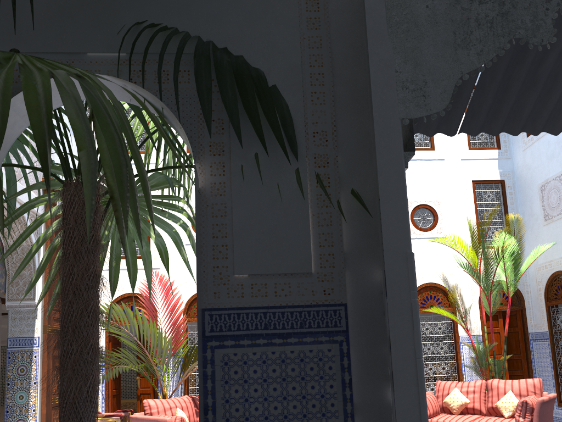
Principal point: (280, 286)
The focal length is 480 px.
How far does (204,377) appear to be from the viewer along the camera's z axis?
1.51 m

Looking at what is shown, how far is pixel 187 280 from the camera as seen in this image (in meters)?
6.18

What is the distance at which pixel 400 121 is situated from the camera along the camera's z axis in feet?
4.54

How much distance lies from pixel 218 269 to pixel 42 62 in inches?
29.9

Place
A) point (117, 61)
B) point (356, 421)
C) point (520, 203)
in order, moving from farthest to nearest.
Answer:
point (520, 203), point (117, 61), point (356, 421)

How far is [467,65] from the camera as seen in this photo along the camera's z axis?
55.9 inches

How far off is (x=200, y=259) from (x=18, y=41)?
0.97m

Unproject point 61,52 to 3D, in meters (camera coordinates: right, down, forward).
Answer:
(-0.74, -0.79, 1.63)

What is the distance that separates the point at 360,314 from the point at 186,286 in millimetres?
4809

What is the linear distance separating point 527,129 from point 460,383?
345 cm

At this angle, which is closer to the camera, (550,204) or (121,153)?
(121,153)

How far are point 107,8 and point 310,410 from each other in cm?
153

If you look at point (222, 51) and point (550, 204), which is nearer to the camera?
point (222, 51)

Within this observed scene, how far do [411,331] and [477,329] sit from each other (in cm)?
556

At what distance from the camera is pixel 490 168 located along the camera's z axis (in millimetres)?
6719

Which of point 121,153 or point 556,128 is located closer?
point 121,153

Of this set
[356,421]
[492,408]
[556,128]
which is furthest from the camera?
[492,408]

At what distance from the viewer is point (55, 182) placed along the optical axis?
2445 mm

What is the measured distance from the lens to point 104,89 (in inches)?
55.9

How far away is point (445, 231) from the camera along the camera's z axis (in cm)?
653

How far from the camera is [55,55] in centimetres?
163

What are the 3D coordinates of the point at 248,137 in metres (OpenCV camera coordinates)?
(-0.11, -0.51, 1.63)

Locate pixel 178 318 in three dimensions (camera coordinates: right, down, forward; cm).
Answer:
(-113, 35, 526)
